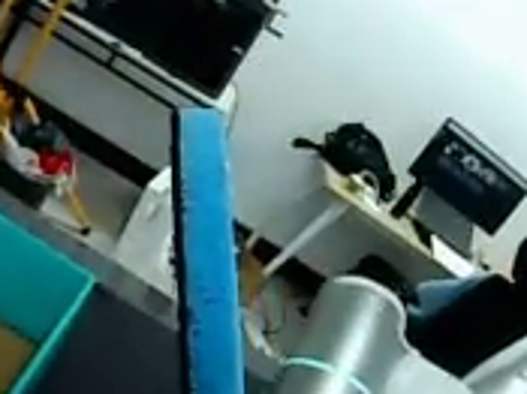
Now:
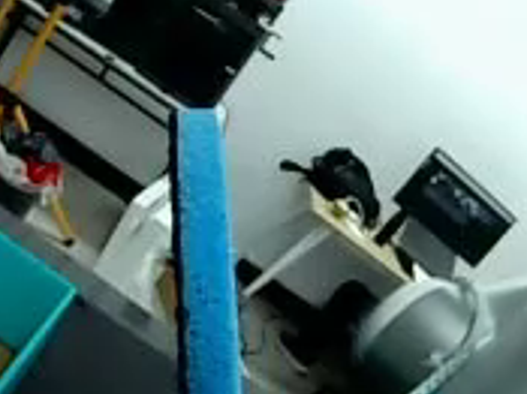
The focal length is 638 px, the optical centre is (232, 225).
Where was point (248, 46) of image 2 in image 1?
[254, 25]
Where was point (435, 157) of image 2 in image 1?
[447, 128]
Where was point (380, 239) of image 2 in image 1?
[397, 211]
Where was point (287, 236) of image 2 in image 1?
[304, 213]
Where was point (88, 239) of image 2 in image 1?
[105, 225]
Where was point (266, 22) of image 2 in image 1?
[271, 0]
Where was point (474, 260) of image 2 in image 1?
[491, 228]
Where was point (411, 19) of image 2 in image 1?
out of view
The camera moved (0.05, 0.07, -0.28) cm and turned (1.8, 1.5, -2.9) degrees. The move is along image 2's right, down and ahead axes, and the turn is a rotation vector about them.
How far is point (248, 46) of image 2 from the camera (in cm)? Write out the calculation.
Same point in image 1: (254, 25)
Lens distortion: too large to triangulate
Depth by eye ~ 265.3 cm
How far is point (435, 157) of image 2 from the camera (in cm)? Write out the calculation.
Same point in image 1: (447, 128)
Lens distortion: too large to triangulate
Depth by eye ~ 301.6 cm
